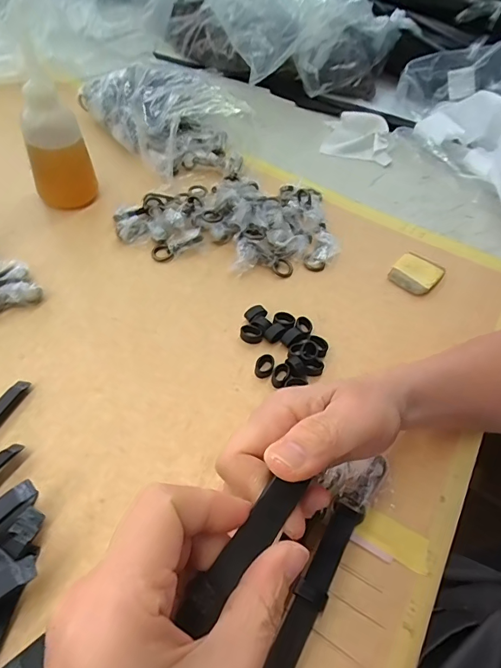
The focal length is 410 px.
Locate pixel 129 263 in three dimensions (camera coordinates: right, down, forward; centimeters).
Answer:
(-12.8, -7.5, 43.1)

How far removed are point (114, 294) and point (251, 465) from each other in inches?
10.64

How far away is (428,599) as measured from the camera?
259 millimetres

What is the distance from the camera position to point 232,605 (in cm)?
15.3

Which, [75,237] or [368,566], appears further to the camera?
[75,237]

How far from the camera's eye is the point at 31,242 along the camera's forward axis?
17.28 inches

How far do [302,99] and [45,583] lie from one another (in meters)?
0.765

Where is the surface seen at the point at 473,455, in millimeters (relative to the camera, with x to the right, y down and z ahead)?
(174, 95, 320)

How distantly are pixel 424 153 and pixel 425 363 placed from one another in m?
0.428

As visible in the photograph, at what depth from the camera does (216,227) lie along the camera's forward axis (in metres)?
0.455

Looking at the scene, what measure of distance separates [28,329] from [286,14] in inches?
23.56

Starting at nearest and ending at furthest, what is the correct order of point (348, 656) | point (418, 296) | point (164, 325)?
point (348, 656)
point (164, 325)
point (418, 296)

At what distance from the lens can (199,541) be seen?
169 mm

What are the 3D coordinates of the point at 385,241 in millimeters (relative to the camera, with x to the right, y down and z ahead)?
(160, -110, 486)

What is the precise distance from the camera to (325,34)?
2.180 ft

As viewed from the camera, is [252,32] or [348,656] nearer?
[348,656]

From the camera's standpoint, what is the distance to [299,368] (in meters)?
0.349

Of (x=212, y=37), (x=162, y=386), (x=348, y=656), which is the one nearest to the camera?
(x=348, y=656)

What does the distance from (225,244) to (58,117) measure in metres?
0.214

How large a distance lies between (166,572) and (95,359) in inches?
9.82

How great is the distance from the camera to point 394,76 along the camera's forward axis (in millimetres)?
784

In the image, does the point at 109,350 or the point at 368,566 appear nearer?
the point at 368,566

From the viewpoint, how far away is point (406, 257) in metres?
0.458
